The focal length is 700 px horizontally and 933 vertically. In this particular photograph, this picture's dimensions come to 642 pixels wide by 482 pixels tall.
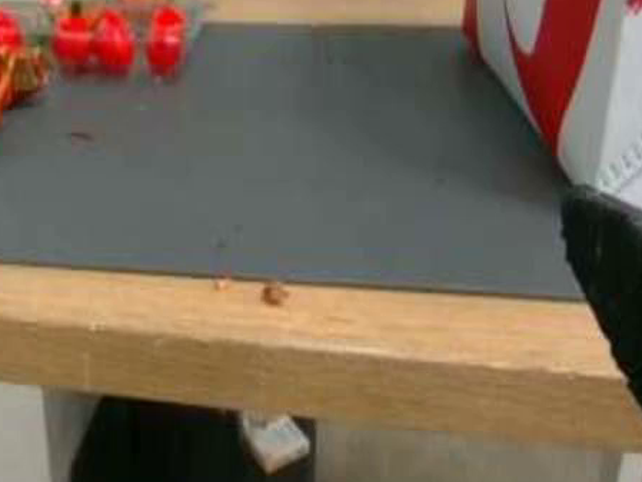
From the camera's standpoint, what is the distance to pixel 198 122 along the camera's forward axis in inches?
16.82

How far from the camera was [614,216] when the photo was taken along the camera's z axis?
0.12 m

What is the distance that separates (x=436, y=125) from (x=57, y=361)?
25.5 centimetres

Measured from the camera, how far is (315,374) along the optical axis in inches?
9.85

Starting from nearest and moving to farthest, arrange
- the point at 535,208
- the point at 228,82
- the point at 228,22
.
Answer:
the point at 535,208 → the point at 228,82 → the point at 228,22

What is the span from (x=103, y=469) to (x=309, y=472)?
38.0 cm

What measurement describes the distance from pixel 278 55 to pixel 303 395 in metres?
0.34

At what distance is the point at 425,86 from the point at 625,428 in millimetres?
274

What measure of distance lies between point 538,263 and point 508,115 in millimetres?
164

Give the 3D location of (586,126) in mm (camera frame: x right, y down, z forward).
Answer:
(116, -39, 330)

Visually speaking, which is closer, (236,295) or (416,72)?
(236,295)

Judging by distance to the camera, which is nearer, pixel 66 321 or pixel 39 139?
pixel 66 321

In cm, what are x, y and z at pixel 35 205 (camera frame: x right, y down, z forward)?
(-14.1, -1.3, 32.9)

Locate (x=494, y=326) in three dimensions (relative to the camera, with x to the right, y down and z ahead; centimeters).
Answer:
(6.0, 2.2, 26.2)

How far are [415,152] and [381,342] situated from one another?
15.8 centimetres

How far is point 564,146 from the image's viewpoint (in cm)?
35.5

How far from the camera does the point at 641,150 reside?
317mm

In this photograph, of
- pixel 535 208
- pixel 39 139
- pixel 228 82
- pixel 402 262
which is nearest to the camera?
pixel 402 262

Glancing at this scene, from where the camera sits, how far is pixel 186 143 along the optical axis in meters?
0.40

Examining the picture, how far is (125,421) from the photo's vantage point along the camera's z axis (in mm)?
1384

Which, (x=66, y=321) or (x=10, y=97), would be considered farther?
(x=10, y=97)

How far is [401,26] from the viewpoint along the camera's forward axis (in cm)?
63.7

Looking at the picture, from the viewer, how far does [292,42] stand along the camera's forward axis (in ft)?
1.95
